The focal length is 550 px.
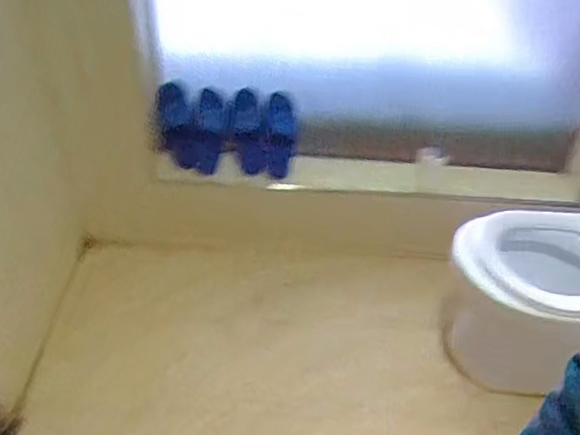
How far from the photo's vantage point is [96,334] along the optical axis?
4.731 feet

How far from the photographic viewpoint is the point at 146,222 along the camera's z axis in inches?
59.81

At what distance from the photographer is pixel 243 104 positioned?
1363 millimetres

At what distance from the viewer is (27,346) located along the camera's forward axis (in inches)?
53.58

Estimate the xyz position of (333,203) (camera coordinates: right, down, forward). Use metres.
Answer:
(0.119, -0.038, 1.513)

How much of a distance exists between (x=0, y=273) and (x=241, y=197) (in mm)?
634

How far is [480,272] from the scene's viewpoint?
1.169 metres

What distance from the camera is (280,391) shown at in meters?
1.352

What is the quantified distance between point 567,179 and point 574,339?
0.416 meters

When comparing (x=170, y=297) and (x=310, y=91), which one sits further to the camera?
(x=170, y=297)

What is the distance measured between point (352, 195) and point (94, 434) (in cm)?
86.4

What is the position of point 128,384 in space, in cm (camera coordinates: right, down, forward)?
(-40.1, 41.5, 137.6)

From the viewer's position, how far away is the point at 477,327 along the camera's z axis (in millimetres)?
1508

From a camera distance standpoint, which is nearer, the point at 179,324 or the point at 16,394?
the point at 16,394

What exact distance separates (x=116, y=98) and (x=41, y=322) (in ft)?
1.952

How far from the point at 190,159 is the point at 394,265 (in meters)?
0.677

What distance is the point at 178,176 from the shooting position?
4.889ft

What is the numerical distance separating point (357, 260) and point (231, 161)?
0.501 metres

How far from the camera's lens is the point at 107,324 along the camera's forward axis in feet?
4.781

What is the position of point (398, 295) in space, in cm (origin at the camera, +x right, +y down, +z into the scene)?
(30.7, 22.2, 156.2)
